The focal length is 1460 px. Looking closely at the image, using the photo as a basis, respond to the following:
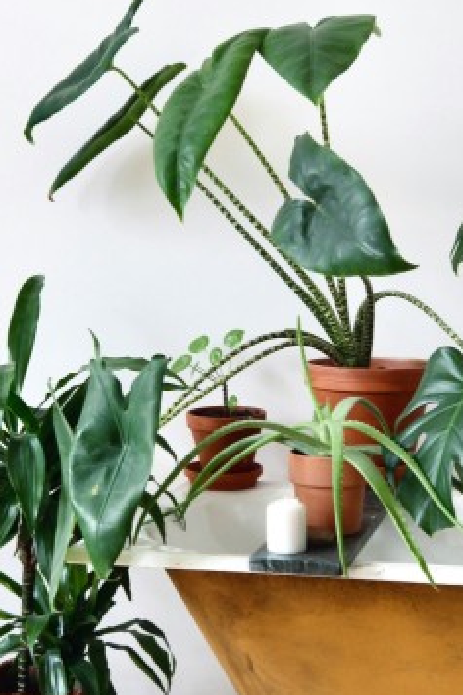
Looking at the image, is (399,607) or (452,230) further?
(452,230)

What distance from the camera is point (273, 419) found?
268 cm

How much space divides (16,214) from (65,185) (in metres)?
0.10

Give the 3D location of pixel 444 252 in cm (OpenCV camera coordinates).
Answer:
(39, -17, 266)

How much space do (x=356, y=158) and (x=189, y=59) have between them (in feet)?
1.13

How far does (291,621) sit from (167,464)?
70 cm

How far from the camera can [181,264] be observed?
8.72ft

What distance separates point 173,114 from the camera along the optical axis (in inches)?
78.2

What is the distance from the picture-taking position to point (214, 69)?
79.7 inches

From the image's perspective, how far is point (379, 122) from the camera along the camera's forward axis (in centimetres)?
263

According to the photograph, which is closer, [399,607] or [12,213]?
[399,607]

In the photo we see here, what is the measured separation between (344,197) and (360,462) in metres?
0.35

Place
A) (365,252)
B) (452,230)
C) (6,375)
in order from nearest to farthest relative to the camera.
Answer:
1. (365,252)
2. (6,375)
3. (452,230)

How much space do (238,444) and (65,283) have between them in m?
0.70

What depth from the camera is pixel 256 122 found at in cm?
262

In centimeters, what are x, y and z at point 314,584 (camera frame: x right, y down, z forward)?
(11, 32, 199)

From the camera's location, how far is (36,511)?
2204 mm

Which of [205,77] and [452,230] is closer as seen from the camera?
[205,77]

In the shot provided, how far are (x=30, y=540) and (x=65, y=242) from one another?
1.83 ft

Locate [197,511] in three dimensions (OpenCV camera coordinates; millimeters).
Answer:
(-54, 260, 2317)

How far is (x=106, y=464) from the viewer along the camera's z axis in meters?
1.89

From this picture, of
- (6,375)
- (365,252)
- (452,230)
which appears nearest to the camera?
(365,252)

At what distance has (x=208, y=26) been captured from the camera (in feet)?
8.53
